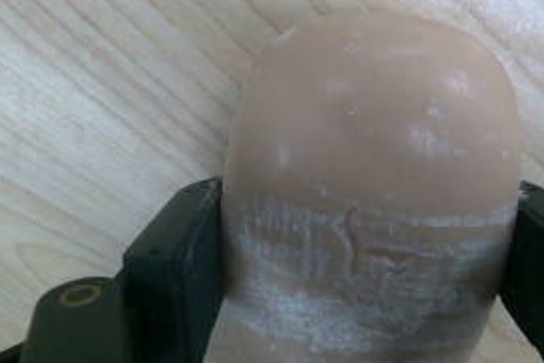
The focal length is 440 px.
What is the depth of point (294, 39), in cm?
7.3
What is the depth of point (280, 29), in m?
0.089
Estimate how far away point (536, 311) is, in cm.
7.7
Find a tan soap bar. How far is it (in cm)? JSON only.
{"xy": [372, 169], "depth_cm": 6.8}
